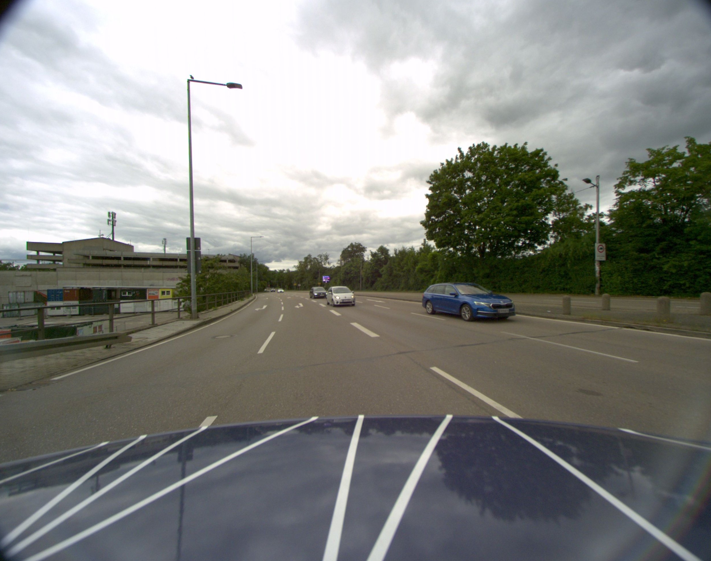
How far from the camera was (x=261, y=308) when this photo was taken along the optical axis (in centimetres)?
2090

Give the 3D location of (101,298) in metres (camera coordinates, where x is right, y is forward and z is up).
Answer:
(-57.04, 60.29, -4.19)

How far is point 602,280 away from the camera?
1862 cm

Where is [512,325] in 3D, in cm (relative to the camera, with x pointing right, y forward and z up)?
(557, 907, -160)

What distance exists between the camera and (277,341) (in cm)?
802

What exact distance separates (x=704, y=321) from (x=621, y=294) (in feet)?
37.0

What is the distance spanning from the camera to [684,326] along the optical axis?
7.19 m

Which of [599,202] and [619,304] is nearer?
[619,304]

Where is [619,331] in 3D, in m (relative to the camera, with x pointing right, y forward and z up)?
(7.72, 7.38, -1.48)

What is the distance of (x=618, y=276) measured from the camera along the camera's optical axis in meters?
17.1

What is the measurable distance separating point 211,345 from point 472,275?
2868 cm

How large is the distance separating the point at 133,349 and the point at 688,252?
86.1 feet

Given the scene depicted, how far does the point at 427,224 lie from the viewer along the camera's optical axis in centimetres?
2889

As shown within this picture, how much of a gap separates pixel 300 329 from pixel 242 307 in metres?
13.7

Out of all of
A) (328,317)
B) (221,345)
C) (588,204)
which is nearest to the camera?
(221,345)

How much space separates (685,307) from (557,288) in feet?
30.3

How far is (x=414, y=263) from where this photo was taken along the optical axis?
41.6 m

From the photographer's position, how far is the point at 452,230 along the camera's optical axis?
28.1 m

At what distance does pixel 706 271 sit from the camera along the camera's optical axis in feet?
43.4

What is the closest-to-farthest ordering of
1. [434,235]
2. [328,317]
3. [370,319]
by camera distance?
[370,319] → [328,317] → [434,235]

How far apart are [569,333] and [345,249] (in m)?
68.4

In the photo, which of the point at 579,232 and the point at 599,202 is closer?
the point at 599,202

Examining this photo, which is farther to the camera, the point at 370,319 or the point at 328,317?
the point at 328,317
